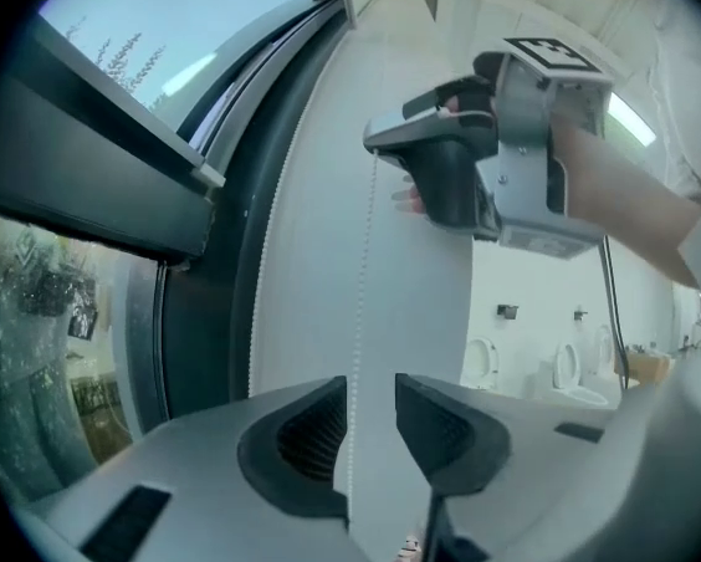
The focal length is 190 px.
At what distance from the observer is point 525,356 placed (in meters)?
1.282

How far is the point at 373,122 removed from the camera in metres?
0.131

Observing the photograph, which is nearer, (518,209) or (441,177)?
(518,209)

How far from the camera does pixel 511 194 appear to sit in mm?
74

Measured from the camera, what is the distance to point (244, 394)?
0.181 meters

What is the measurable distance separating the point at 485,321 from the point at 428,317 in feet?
5.750

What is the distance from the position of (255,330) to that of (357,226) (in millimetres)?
159

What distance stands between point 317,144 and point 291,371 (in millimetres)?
273

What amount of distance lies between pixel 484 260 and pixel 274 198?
188.9 cm

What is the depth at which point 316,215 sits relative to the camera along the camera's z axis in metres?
0.200

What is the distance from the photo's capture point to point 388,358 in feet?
0.553

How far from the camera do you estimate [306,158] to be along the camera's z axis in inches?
8.39

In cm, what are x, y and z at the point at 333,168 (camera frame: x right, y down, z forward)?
(-2.1, -13.2, 20.3)

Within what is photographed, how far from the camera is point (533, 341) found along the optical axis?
128.2 centimetres

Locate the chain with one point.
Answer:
(362,282)

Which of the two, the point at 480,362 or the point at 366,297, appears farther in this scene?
the point at 480,362

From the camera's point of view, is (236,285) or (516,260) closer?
(236,285)

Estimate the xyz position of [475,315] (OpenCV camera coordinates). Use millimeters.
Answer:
(1130, 309, 1468)
